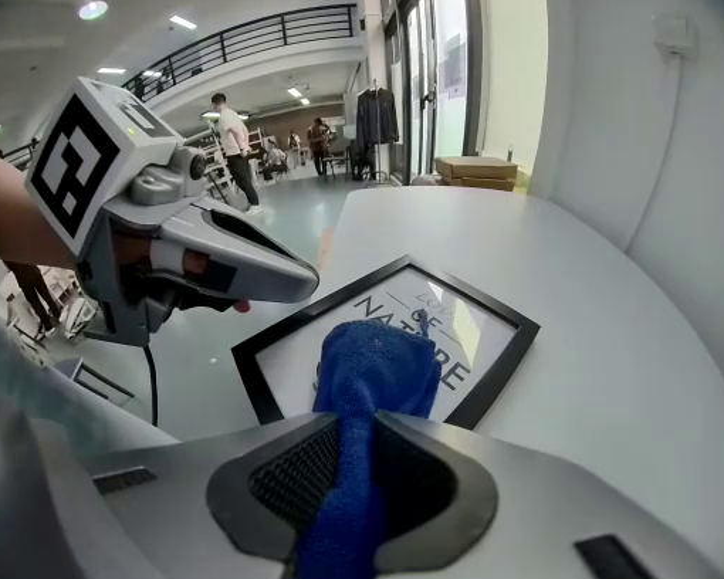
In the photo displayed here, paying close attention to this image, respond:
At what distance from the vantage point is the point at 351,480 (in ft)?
0.270

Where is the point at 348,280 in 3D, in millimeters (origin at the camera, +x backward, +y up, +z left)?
(-232, 10, 15)

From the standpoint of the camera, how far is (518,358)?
0.130 m

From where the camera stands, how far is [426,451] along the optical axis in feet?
0.200

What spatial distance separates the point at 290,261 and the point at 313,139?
474.4cm

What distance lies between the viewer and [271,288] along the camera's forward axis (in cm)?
13.1

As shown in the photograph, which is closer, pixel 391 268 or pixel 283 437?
pixel 283 437

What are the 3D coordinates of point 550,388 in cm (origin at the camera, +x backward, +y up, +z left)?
(-11.9, -7.0, -14.0)

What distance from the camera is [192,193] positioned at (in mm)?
119

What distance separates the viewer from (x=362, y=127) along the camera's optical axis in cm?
268.3

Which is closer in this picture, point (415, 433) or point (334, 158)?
point (415, 433)

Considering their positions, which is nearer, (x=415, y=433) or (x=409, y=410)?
(x=415, y=433)

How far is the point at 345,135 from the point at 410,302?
4.163 metres

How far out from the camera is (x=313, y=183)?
13.108ft

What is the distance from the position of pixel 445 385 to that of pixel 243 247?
0.498 feet

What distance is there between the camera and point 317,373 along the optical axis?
0.140m

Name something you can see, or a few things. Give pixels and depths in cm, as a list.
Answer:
- cloth (371, 369): 11.2 cm
